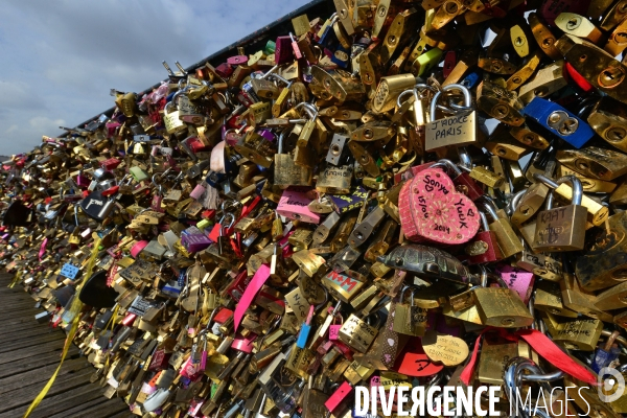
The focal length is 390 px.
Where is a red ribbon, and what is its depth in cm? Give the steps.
Position in the image: (540, 349)
Edges: (474, 345), (594, 374)
Size in pixels = sqrt((594 - 474)^2 + (374 - 345)^2) = 123 px
Real size ≈ 8.9 cm
Distance = focal length * real size / size in pixels = 390 * 8.9 / 123 = 28.2 cm
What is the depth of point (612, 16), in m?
0.27
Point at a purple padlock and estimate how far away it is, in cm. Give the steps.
Position in the image: (517, 281)
Edges: (501, 266), (530, 293)
Size in pixels = sqrt((530 - 501)^2 + (293 - 266)^2) = 40 px
Real size ≈ 3.1 cm
Distance = focal length * real size / size in pixels = 390 * 3.1 / 40 = 30.2 cm
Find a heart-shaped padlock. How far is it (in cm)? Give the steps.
Position in the image: (436, 210)
Edges: (402, 186), (472, 236)
Size in pixels = sqrt((472 - 402)^2 + (236 - 186)^2) = 86 px
Real size ≈ 6.6 cm
Distance = focal length * real size / size in pixels = 390 * 6.6 / 86 = 29.9 cm
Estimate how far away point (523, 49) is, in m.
0.31
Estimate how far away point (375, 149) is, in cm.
39.8
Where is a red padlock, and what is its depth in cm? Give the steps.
Position in the image: (483, 246)
Edges: (480, 263), (485, 215)
Size in pixels = sqrt((485 - 480)^2 + (263 - 215)^2) = 48 px
Real size ≈ 3.7 cm
Distance = focal length * real size / size in pixels = 390 * 3.7 / 48 = 30.1 cm
